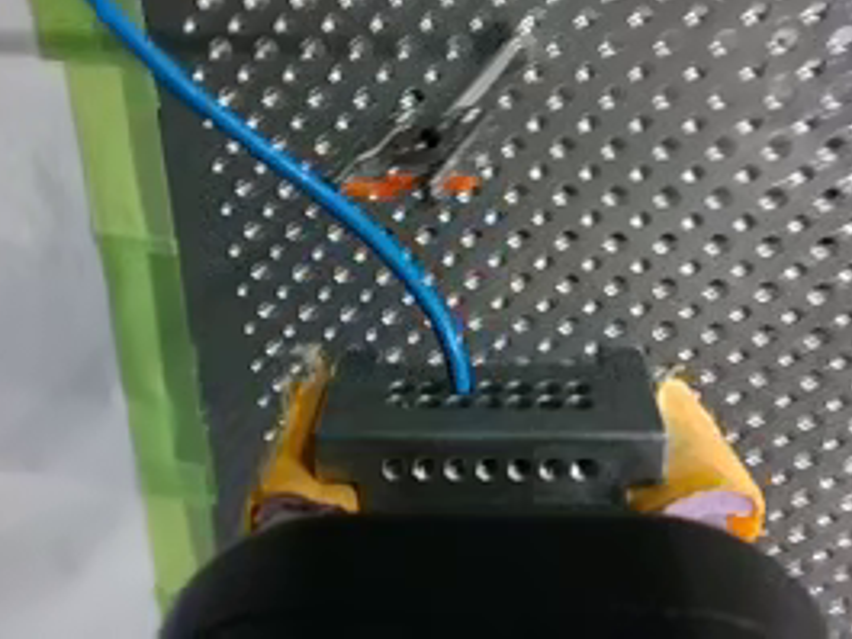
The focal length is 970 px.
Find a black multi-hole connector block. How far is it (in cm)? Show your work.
Pixel: (548, 441)
Edges: (316, 434), (663, 430)
Span in pixels = √((663 − 316)² + (434 − 430)²) = 347 px
Real span ≈ 4.0 cm
Depth = focal length × real span ÷ span in pixels = 970 × 4.0 ÷ 347 = 11.2 cm
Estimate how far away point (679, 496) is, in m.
0.112
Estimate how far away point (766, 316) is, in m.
0.394
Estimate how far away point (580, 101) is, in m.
0.373
